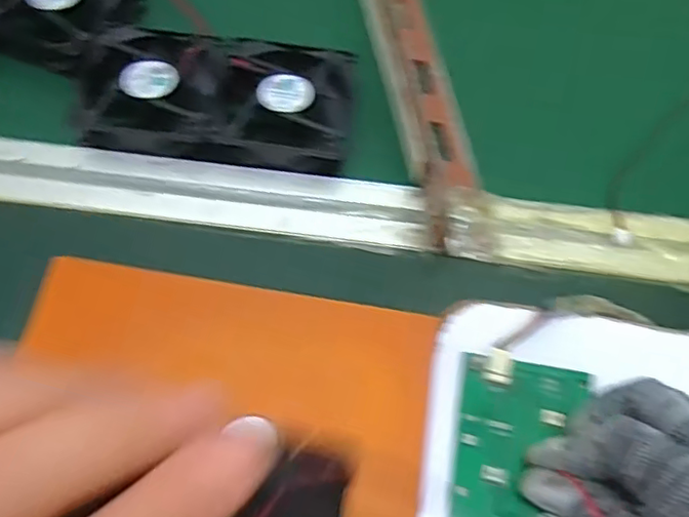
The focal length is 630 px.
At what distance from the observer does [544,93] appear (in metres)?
0.552

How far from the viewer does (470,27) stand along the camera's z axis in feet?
1.787

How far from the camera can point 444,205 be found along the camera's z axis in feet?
1.225

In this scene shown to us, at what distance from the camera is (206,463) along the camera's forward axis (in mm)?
124

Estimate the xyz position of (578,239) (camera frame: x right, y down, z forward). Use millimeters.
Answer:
(136, -10, 369)

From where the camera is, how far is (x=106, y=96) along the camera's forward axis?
37.4 centimetres

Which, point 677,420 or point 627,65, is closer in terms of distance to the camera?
point 677,420

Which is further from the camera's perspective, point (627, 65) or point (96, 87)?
point (627, 65)

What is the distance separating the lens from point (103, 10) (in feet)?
1.362

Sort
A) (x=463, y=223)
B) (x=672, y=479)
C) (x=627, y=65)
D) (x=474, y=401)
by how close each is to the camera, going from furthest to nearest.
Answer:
1. (x=627, y=65)
2. (x=463, y=223)
3. (x=474, y=401)
4. (x=672, y=479)

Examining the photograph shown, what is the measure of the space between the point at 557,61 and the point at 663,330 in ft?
0.981

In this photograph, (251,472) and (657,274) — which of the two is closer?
(251,472)

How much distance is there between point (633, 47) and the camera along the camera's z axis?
534 millimetres

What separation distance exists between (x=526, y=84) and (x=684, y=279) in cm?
25.1

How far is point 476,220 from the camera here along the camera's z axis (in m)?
0.366

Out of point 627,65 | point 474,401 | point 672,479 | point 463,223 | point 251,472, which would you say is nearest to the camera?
point 251,472

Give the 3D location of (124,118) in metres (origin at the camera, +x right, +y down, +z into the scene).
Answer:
(-0.130, -0.082, 0.374)

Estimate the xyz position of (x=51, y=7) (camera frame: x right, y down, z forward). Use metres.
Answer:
(-0.185, -0.158, 0.404)

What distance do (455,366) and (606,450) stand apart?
8.2cm

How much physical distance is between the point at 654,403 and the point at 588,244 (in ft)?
0.439

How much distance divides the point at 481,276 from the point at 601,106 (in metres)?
0.266

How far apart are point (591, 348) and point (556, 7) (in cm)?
33.8

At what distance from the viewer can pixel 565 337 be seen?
0.322 meters
